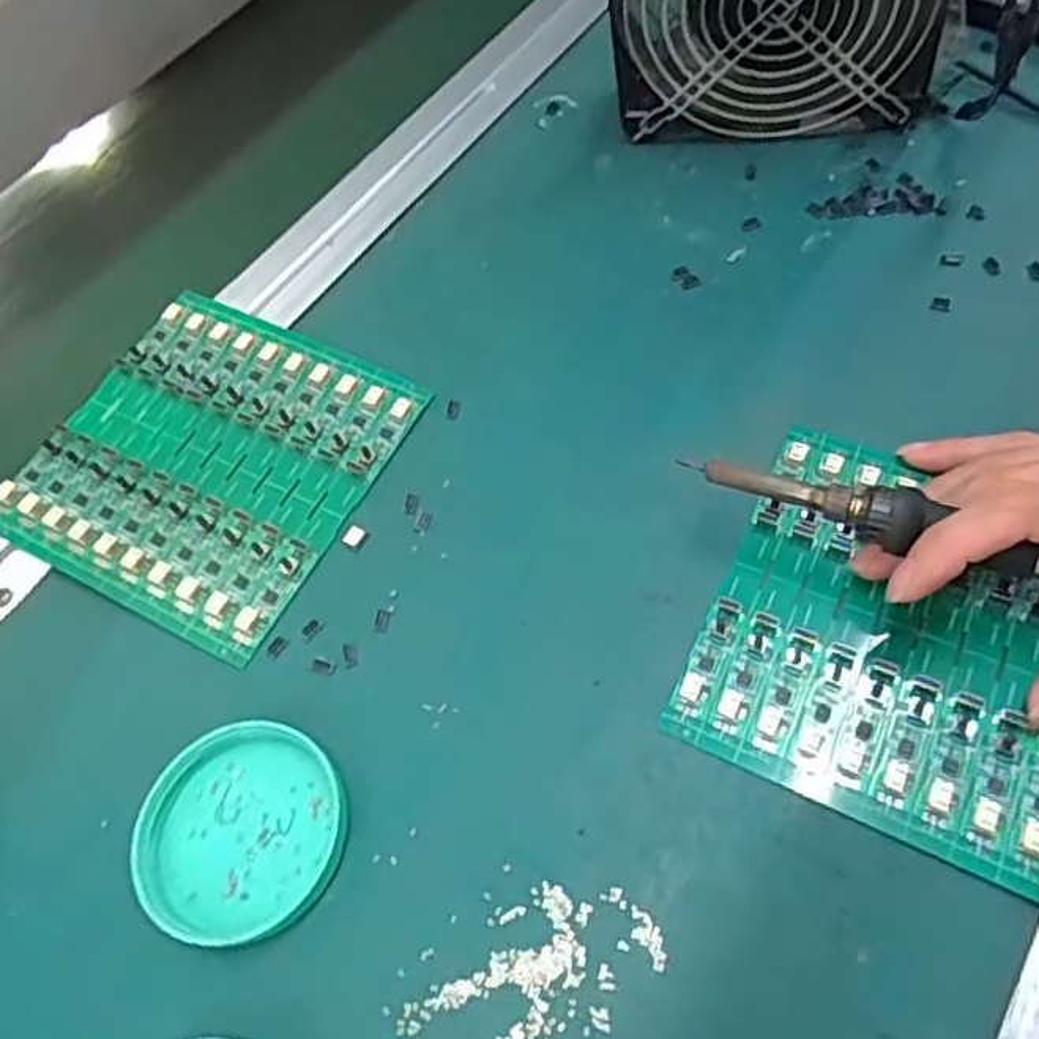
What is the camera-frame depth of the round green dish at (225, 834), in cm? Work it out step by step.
Edges: (238, 722), (238, 948)
True span across the view ≈ 7.5 cm
Apparent span = 948 - 722 = 226 px
Focal length ≈ 930 px
Depth = focal length · true span / apparent span = 930 · 7.5 / 226 = 30.9 cm
